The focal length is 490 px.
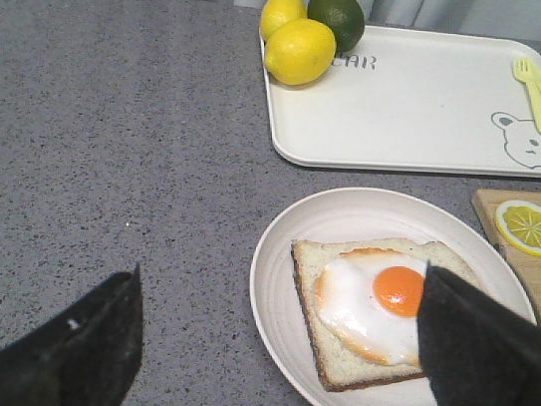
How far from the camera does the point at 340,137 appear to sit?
18.99 inches

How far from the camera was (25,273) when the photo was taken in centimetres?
33.7

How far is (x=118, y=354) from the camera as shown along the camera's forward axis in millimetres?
93

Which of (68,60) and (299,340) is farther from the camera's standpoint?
(68,60)

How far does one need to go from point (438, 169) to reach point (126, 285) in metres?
0.410

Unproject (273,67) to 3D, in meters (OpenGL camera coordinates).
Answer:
(0.003, 0.141, -0.505)

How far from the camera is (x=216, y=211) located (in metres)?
0.398

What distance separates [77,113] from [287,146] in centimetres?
19.7

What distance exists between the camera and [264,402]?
30.3 cm

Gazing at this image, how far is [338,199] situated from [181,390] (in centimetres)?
18.6

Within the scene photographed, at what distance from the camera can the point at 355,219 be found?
1.324 ft

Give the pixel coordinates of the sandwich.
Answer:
(384, 302)

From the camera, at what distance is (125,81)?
497 mm

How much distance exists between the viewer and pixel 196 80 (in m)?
0.515

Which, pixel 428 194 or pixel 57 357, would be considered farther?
pixel 428 194

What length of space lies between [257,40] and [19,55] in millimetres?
259

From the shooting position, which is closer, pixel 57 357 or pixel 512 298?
pixel 57 357

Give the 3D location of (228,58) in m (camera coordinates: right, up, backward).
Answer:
(-0.048, 0.164, -0.552)
